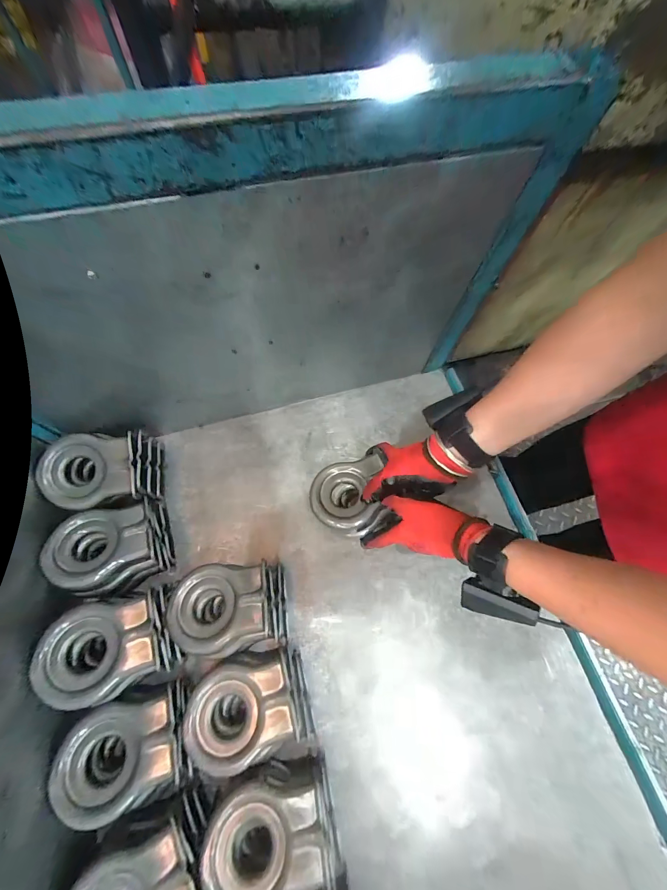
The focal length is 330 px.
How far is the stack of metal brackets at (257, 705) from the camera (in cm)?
40.0
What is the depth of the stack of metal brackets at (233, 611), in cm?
43.4
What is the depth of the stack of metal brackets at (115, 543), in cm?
44.2
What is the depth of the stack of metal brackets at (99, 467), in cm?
46.6
